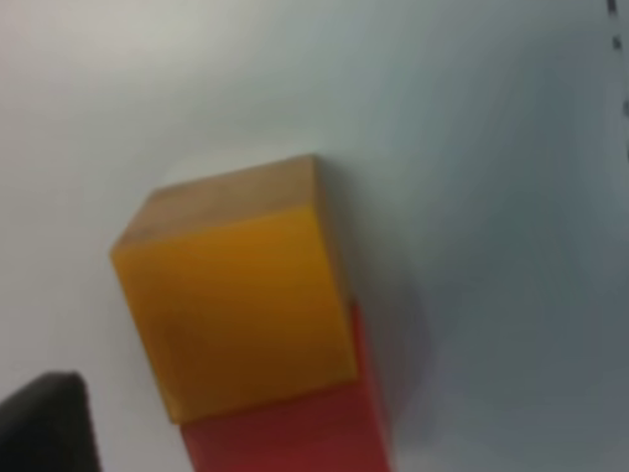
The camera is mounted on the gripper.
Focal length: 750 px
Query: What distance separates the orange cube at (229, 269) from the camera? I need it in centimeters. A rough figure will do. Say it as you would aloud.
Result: fifteen centimetres
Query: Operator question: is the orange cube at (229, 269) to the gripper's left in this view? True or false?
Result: true
